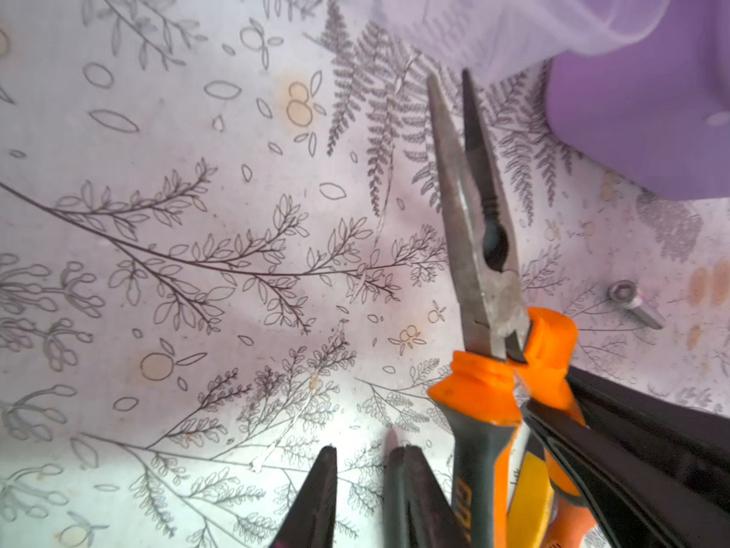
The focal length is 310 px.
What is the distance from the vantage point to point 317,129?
115 millimetres

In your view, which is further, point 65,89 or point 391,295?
point 391,295

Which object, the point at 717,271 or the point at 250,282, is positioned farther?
the point at 717,271

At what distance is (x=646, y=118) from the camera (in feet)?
0.407

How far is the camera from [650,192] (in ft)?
0.654

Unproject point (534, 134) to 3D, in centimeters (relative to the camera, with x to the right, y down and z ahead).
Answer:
(8.6, -6.5, 15.6)

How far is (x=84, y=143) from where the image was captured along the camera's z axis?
9.1cm

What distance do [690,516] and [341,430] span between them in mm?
110

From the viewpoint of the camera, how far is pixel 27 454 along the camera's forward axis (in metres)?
0.090

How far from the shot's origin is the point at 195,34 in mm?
99

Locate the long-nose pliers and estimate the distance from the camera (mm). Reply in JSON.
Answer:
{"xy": [477, 265], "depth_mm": 79}

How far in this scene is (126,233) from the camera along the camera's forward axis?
96 mm

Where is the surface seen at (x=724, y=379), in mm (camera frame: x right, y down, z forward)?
(334, 91, 272)

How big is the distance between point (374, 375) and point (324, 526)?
6.8 cm

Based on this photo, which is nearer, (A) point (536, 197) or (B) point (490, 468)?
(B) point (490, 468)

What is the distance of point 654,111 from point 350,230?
0.416 ft

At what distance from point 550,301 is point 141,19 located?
206 mm

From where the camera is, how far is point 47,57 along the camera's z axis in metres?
0.086
